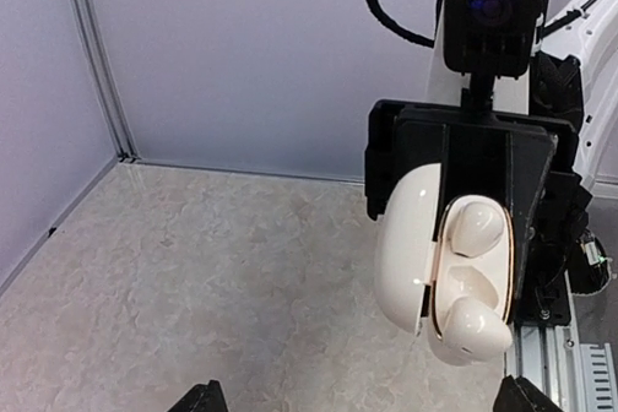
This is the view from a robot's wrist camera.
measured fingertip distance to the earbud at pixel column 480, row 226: 5.8 cm.
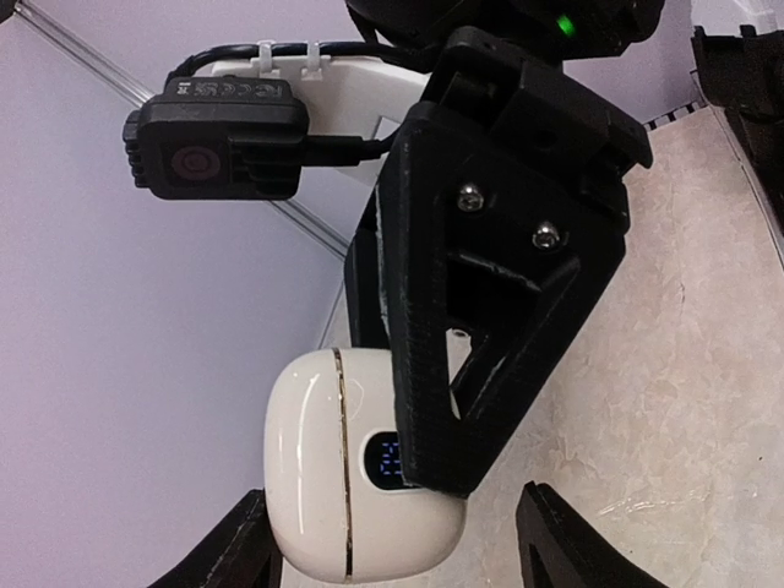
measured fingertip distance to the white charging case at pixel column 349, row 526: 1.6 cm.
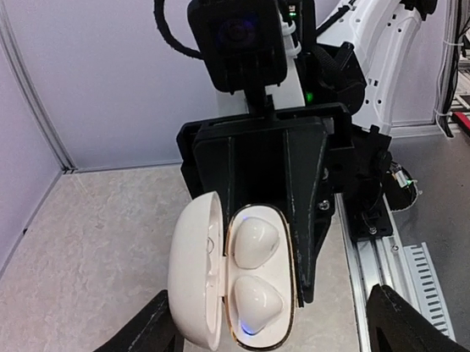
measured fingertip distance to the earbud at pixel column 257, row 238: 2.5 cm.
